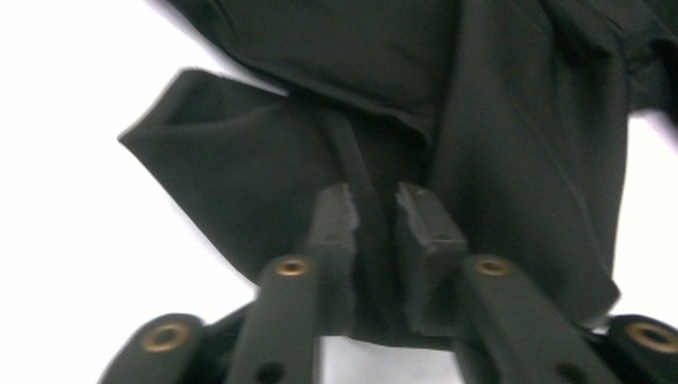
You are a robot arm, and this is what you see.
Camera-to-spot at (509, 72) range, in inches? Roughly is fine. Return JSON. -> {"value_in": 6}
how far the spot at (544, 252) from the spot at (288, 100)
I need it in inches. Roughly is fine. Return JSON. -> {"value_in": 4}
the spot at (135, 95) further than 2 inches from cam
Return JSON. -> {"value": true}
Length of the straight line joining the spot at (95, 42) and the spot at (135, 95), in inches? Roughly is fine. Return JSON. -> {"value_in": 1}
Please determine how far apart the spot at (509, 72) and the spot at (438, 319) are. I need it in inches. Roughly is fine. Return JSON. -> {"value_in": 5}
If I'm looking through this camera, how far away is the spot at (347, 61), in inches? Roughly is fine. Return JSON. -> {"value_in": 5}
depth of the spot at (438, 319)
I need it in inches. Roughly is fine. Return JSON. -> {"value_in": 3}
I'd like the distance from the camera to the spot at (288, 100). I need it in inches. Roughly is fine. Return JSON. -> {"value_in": 5}
